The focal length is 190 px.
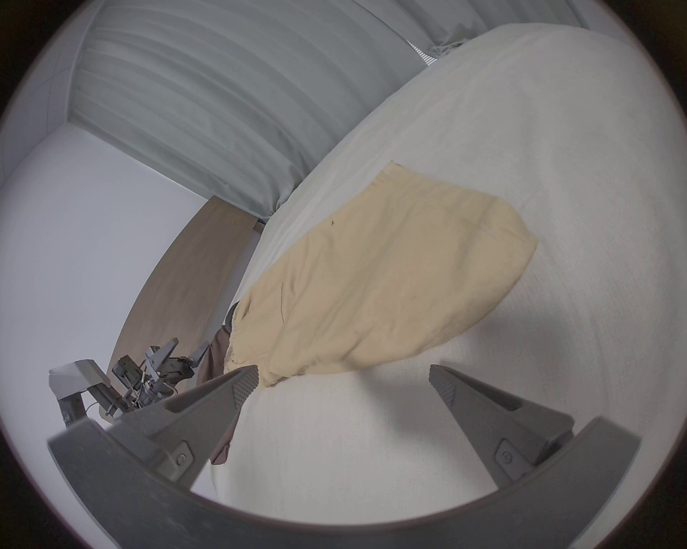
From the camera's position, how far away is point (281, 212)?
1.03m

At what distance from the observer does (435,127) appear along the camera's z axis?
0.23 meters

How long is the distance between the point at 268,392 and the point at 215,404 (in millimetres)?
251

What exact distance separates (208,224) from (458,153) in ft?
4.41

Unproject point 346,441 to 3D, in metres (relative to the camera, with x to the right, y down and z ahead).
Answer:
(0.003, 0.139, 0.124)

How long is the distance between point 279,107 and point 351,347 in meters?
1.17

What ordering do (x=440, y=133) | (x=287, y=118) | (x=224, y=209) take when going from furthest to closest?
(x=224, y=209), (x=287, y=118), (x=440, y=133)

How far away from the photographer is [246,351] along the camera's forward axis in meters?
0.28

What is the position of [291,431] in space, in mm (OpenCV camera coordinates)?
(-60, 185, 174)

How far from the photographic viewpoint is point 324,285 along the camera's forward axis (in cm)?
21.2

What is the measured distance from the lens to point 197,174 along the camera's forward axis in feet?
3.26

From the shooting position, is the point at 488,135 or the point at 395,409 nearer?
the point at 395,409

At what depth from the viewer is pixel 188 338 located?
0.72m

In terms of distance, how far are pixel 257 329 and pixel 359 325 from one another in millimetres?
214

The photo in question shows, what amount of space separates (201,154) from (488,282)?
5.002ft

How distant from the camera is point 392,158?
0.948ft

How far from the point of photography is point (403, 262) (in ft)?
0.49

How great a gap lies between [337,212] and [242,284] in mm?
758

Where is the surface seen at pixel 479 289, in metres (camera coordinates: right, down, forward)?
(0.081, 0.008, 0.095)

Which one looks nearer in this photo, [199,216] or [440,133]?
[440,133]

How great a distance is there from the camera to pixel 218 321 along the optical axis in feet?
2.85

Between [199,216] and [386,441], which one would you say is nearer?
[386,441]

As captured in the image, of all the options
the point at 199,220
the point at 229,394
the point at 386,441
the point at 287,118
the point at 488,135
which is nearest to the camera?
the point at 229,394
